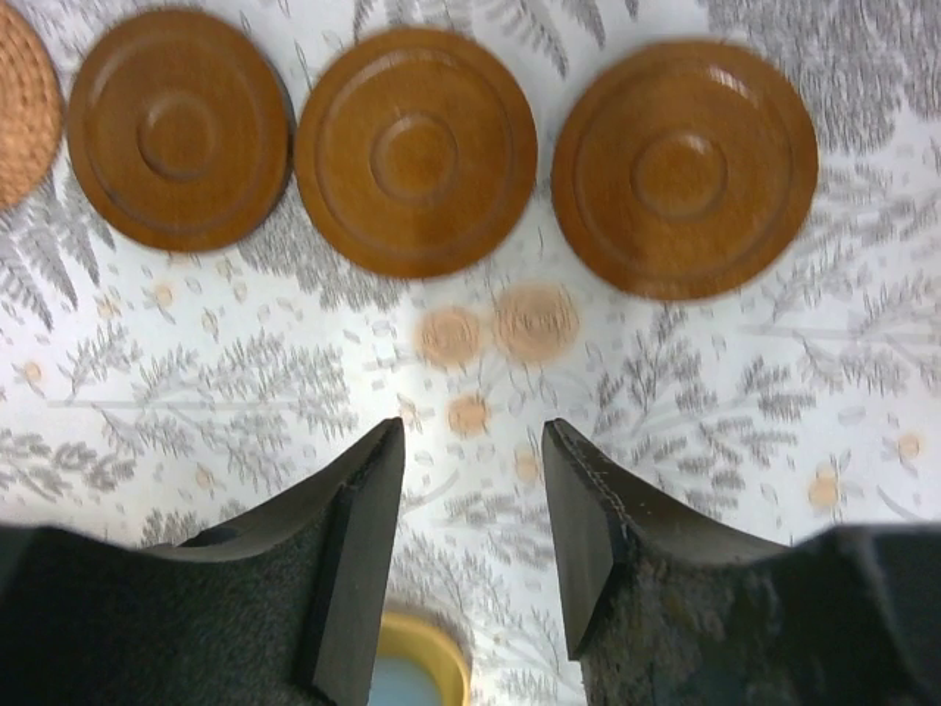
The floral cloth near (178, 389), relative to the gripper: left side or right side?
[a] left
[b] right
a

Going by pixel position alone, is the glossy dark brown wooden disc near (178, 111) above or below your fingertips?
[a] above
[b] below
a

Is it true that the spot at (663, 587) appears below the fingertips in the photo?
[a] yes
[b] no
a

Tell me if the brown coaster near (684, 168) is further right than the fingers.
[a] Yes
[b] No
a

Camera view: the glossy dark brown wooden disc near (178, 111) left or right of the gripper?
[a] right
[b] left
b

